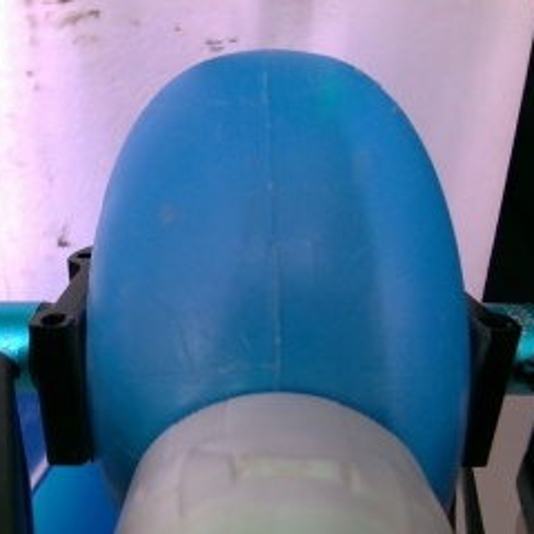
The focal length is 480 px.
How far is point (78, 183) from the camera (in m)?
0.280
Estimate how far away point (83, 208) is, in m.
0.285
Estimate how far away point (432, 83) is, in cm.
25.1
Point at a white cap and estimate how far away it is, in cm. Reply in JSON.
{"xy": [277, 461], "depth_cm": 5.4}
